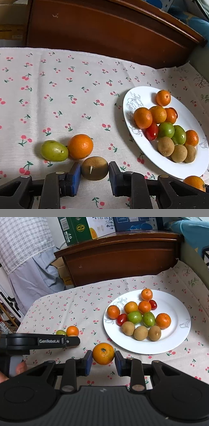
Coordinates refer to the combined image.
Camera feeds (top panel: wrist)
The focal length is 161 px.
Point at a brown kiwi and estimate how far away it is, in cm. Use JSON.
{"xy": [94, 168], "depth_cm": 14.3}
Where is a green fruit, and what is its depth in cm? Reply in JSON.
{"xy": [54, 150], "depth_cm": 16.6}
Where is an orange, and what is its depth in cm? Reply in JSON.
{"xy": [80, 146], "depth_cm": 17.8}
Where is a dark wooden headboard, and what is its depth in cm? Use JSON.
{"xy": [108, 25], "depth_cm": 32.8}
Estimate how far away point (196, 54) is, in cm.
37.8
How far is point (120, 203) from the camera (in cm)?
17.3
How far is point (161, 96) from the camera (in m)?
0.299
